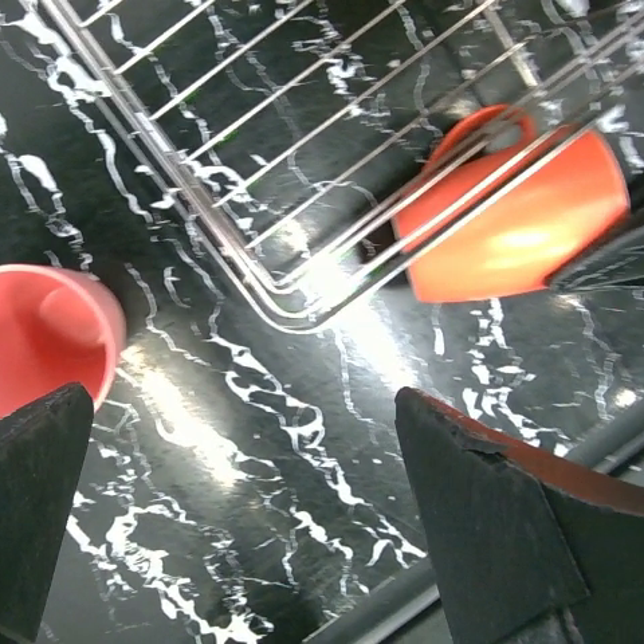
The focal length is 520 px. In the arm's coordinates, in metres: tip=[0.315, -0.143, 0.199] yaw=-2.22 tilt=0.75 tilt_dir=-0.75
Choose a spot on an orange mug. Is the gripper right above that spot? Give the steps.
Orange mug: pixel (505, 254)
Where the gripper would land: (219, 322)
Gap right in the image: about 0.144 m
Gap up in the image: about 0.044 m
Image right, in the arm's axes = (cos(yaw), sin(yaw)) = (cos(-2.22), sin(-2.22)) = (-0.605, -0.797)
Image up, in the arm's axes = (-sin(yaw), cos(yaw)) = (0.797, -0.605)
Move = gap right * image right + gap up * image up = 0.144 * (-0.605, -0.797) + 0.044 * (0.797, -0.605) = (-0.052, -0.141) m
New position = tip + move = (0.315, -0.143) + (-0.052, -0.141) = (0.263, -0.284) m
Length of the move = sqrt((-0.052)^2 + (-0.141)^2) = 0.150 m
Lined up (within 0.02 m)? 0.150 >= 0.02, so no
